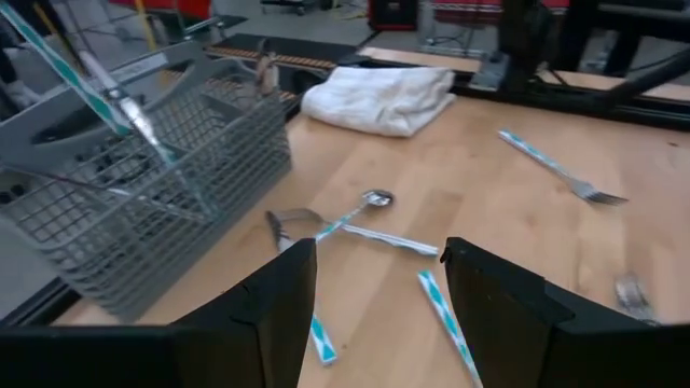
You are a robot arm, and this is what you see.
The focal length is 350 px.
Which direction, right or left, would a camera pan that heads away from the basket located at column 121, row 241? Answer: Right.
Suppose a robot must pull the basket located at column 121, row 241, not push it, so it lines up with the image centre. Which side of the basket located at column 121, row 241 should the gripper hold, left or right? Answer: Right.
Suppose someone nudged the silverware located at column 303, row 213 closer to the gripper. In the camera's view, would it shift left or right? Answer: Right.
